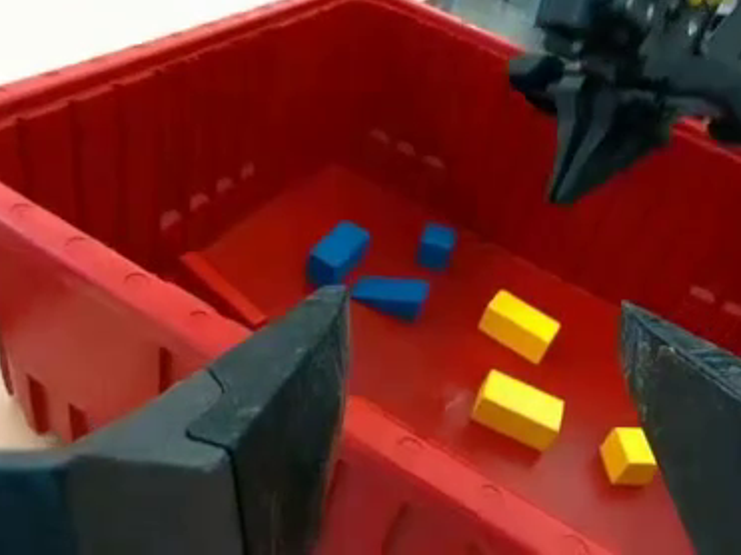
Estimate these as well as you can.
Which way is the yellow cube at [624, 448] from the hand, and how far along each of the hand's axes (inches)?
Answer:
Right by 5.4 inches; down by 10.7 inches; forward by 11.1 inches.
Which way is the yellow block at [514, 408] from the hand, and how far along each of the hand's axes (inches)?
Answer:
Right by 2.3 inches; down by 9.8 inches; forward by 11.7 inches.
